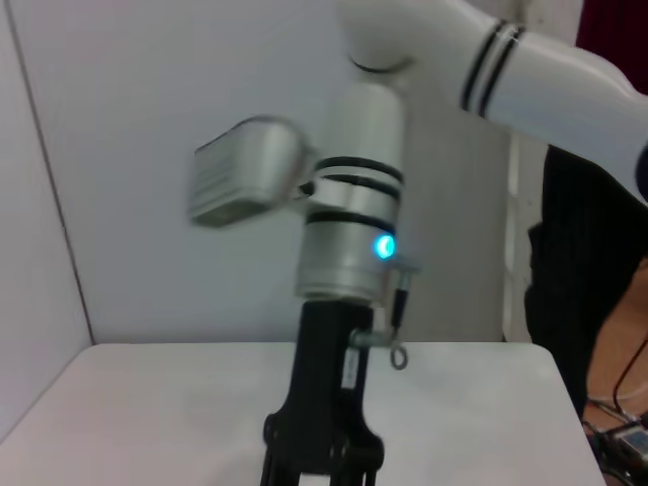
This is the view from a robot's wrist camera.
Guess how far point (x=412, y=349) is from the lens. (in metres) Round it. Answer: 0.76 m
does point (x=50, y=229) sit further than 0.4 m away from the lens Answer: Yes
So how far away from us is point (x=47, y=407) in this picture? (in metres) Round it. Answer: 0.71 m
